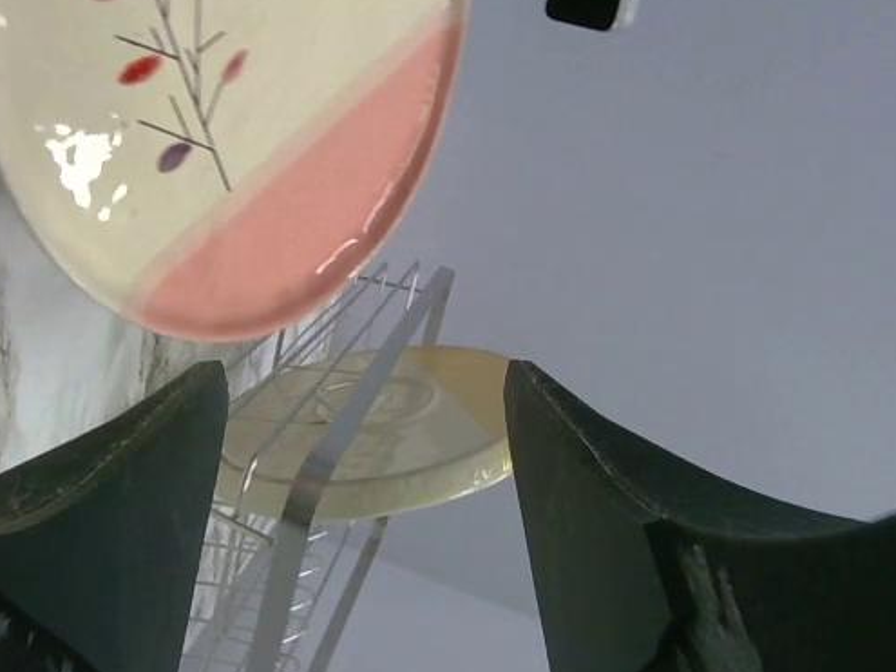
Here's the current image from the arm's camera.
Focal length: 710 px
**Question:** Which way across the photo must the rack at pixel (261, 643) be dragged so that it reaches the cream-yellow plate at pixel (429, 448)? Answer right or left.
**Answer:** Right

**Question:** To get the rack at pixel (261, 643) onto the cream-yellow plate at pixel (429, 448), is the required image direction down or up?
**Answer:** Up

